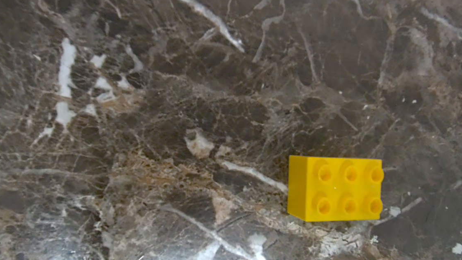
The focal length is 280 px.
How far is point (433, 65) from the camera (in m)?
0.190
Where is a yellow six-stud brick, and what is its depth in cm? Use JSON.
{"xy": [335, 188], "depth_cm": 14.6}
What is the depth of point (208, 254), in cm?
15.1
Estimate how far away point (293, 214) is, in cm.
15.7
